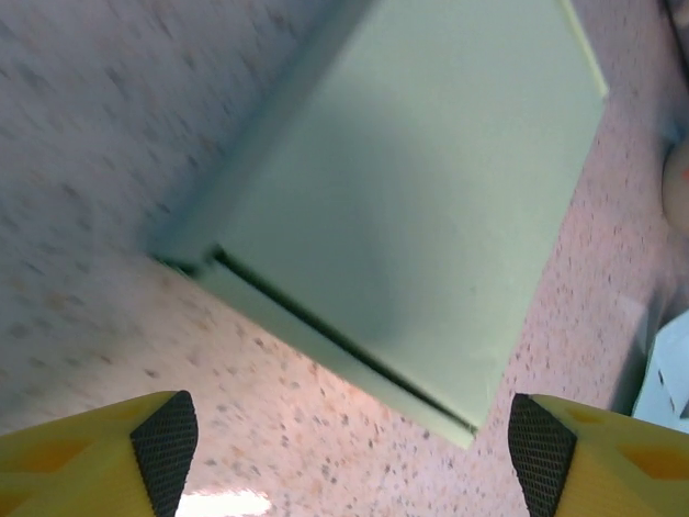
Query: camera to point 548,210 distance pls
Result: approx. 14.9cm
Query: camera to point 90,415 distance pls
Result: approx. 7.7cm
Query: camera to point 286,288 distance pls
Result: approx. 9.5cm
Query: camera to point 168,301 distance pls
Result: approx. 11.5cm
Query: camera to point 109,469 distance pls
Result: approx. 6.3cm
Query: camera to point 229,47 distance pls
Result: approx. 12.1cm
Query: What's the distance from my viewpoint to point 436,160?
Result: approx. 11.9cm
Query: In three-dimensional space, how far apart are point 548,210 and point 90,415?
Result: approx. 14.5cm
